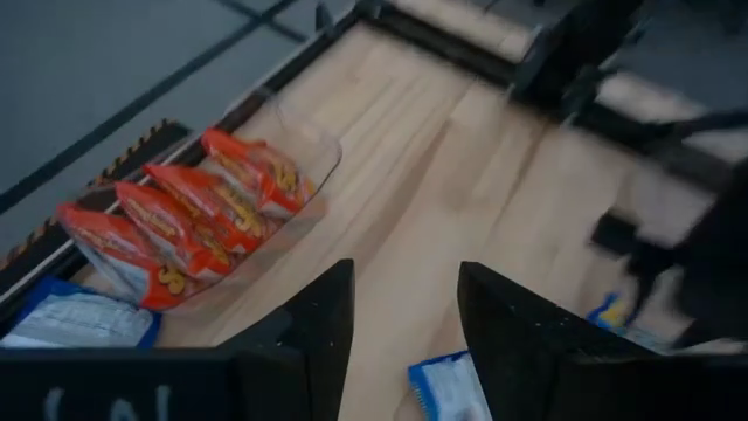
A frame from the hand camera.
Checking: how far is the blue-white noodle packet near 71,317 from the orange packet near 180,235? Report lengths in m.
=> 0.143 m.
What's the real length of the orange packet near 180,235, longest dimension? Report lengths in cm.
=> 13.5 cm.
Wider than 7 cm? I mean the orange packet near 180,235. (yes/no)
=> No.
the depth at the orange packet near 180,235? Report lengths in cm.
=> 34.9 cm.
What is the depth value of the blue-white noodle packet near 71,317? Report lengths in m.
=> 0.366 m.
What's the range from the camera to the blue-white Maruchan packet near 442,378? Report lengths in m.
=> 0.376 m.
